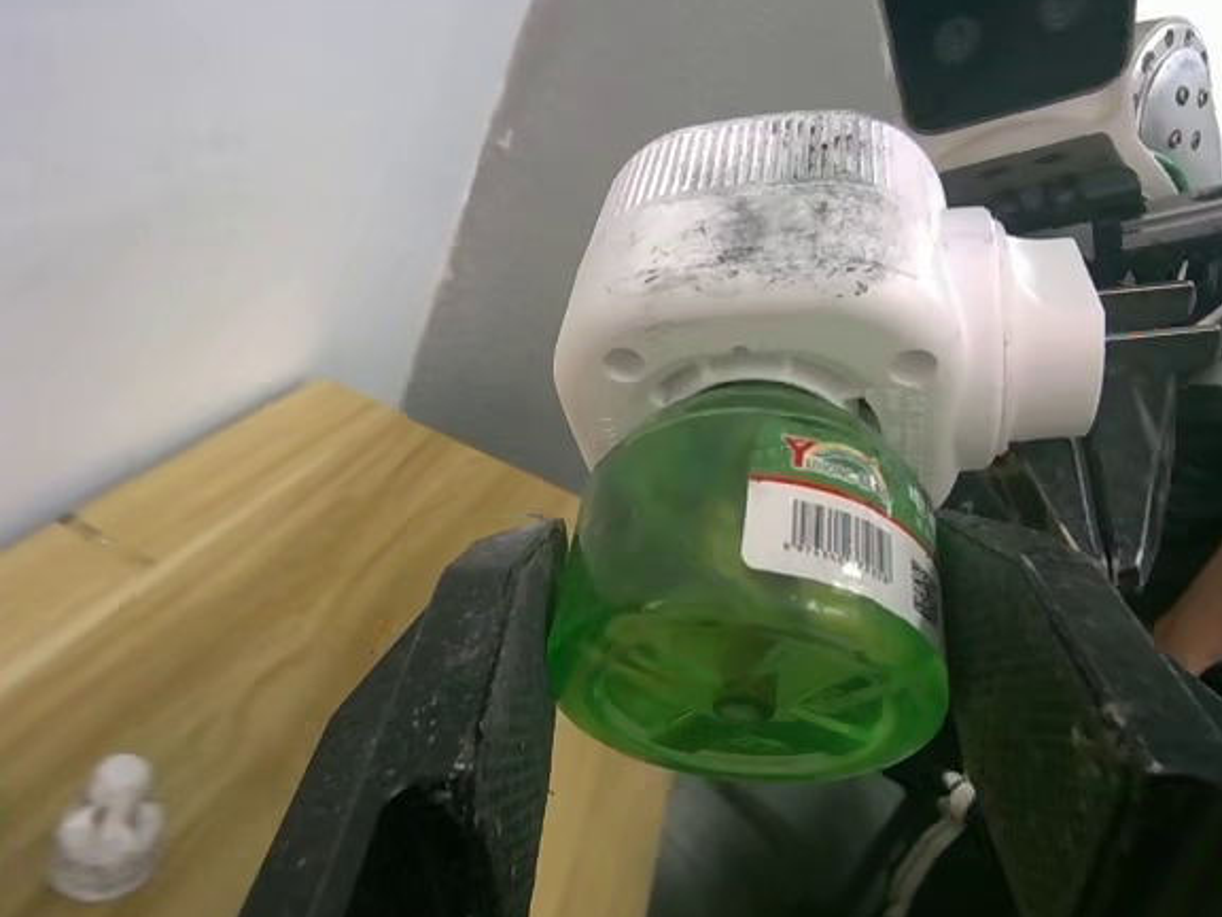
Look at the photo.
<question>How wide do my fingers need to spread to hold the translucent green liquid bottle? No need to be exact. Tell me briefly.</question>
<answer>The span of the translucent green liquid bottle from edge to edge is 4 cm.</answer>
